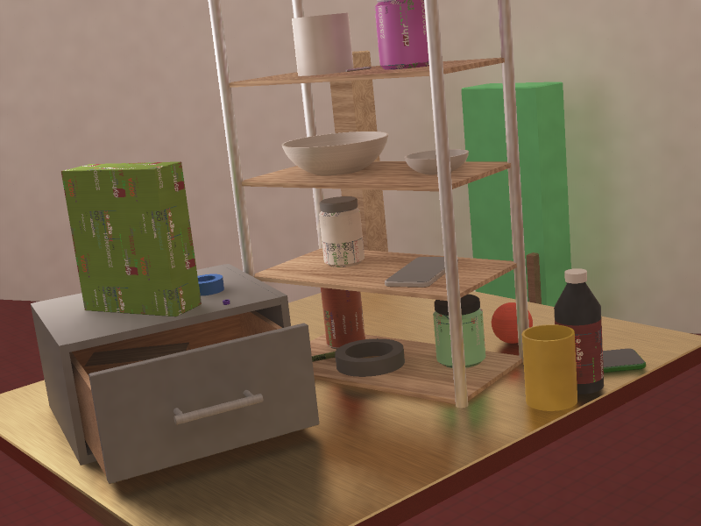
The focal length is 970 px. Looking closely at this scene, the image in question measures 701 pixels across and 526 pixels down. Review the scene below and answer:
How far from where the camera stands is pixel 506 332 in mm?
1555

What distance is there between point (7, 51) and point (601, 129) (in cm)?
285.2

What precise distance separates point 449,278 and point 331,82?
1.69m

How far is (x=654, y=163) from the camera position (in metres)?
3.48

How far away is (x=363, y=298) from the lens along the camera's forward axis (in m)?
1.93

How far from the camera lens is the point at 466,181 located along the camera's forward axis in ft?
4.35

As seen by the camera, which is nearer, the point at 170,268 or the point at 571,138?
the point at 170,268

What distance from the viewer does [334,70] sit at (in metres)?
1.43

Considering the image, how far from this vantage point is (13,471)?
298.5cm

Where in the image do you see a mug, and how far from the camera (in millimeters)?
(322, 44), 1420 millimeters

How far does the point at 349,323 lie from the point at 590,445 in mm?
1409

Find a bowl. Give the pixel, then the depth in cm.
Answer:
(431, 164), 135.9 cm

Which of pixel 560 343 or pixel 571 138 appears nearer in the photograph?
pixel 560 343

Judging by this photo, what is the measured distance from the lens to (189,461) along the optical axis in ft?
4.15

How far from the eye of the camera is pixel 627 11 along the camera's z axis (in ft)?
11.12

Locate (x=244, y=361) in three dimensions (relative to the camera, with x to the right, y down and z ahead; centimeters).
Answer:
(-13.6, 12.6, 124.4)

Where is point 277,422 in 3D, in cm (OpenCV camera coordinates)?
(-9.6, 21.0, 128.0)

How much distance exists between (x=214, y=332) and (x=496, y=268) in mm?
442

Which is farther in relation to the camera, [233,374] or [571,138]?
[571,138]
